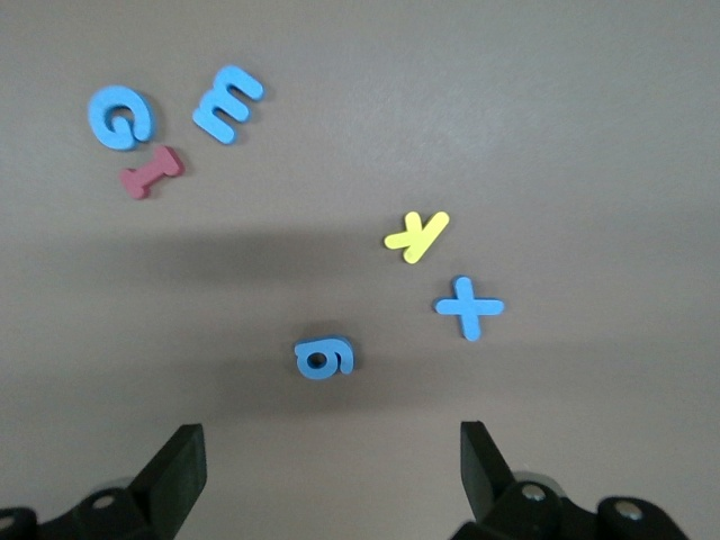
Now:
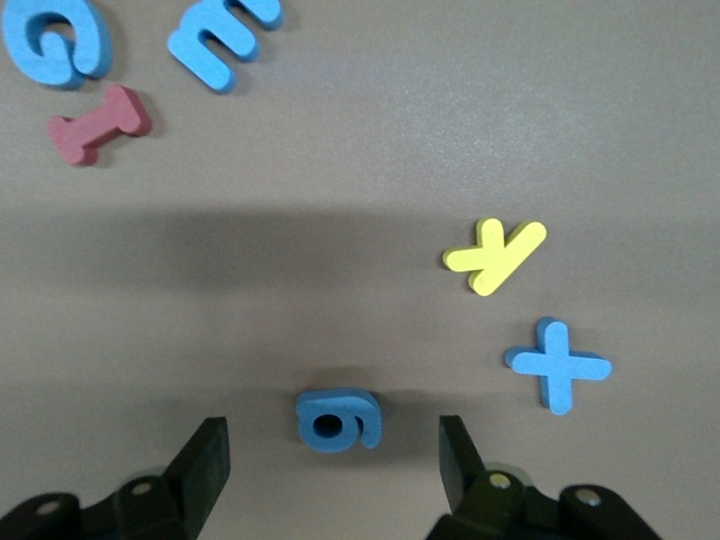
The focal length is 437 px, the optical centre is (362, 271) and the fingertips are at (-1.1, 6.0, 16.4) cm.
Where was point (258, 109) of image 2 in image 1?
[253, 153]
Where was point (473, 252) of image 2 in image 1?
[401, 235]
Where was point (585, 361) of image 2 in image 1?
[485, 302]
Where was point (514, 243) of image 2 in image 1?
[428, 227]
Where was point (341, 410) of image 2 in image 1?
[325, 349]
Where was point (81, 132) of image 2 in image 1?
[140, 177]
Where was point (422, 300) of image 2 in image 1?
[372, 271]
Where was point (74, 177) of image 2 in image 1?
[136, 207]
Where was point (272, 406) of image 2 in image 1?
[278, 352]
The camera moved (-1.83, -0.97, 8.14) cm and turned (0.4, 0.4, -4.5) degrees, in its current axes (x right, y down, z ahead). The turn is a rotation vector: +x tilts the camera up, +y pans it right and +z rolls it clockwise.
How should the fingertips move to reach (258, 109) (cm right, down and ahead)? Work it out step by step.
In image 1: (253, 153)
Lens distortion: small
Without the rotation = (253, 153) rotated by (-0.4, -0.4, 4.5) degrees = (259, 148)
Disparity in y = 148 − 109 = 39 px
Pixels from centre = 148 − 271 = -123 px
Depth = (focal length × move down − pixels from centre × move ahead) / disparity = (437 × (-0.97) − (-123) × 8.14) / 39 = (-423.89 − (-1001.22)) / 39 = 577.33 / 39 = 14.8 cm
Right of the camera = (x − centre x) × depth / focal length = (258 − 362) × 14.8 / 437 = -3.5 cm
Down from the camera = (y − centre y) × depth / focal length = (109 − 271) × 14.8 / 437 = -5.5 cm
Offset = (right, down, depth) − fingertips = (-3.5, -5.5, 14.8) − (-1.1, 6.0, 16.4) = (-2.4, -11.5, -1.6) cm
Between the fingers? no
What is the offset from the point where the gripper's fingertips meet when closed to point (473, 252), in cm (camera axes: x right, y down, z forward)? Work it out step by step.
In image 1: (401, 235)
Lens distortion: small
Without the rotation = (401, 235) rotated by (-0.4, -0.4, 4.5) degrees = (400, 241)
Disparity in x = 400 − 473 = -73 px
Pixels from centre = 400 − 362 = 38 px
Depth = (focal length × move right − pixels from centre × move ahead) / disparity = (437 × (-1.83) − 38 × 8.14) / (-73) = (-799.71 − 309.32) / (-73) = -1109.03 / (-73) = 15.2 cm
Right of the camera = (x − centre x) × depth / focal length = (473 − 362) × 15.2 / 437 = 3.9 cm
Down from the camera = (y − centre y) × depth / focal length = (252 − 271) × 15.2 / 437 = -0.7 cm
Offset = (right, down, depth) − fingertips = (3.9, -0.7, 15.2) − (-1.1, 6.0, 16.4) = (5.0, -6.7, -1.2) cm
Between the fingers? no
